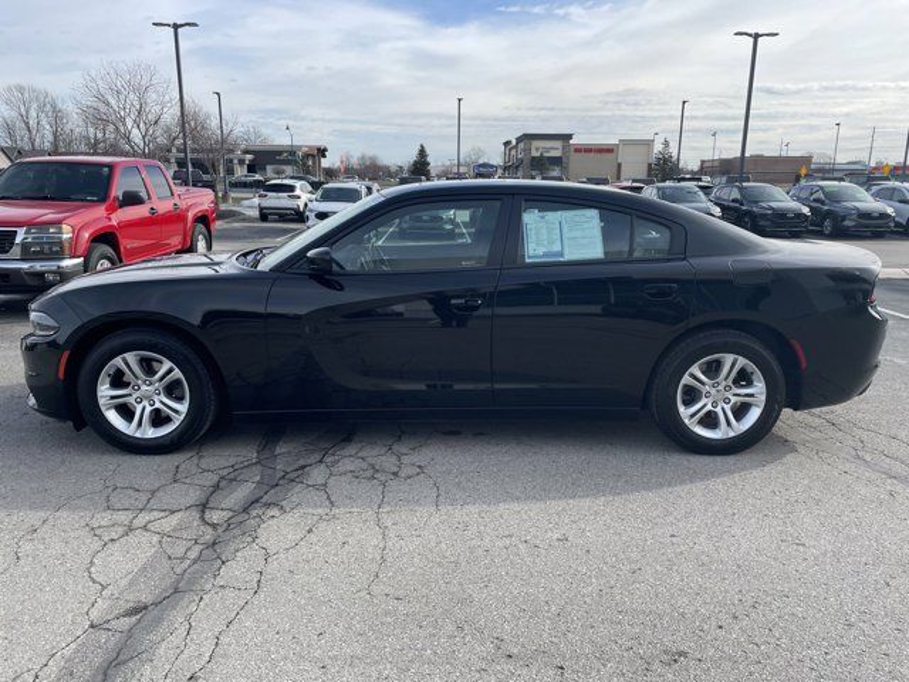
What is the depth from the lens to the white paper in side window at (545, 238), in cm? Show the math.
Edges: (537, 209), (537, 262)
Actual span across the line of sight ≈ 31.0 cm
Apparent span = 262 - 209 = 53 px
Focal length ≈ 700 px
Depth = focal length × actual span / apparent span = 700 × 31.0 / 53 = 409.4 cm
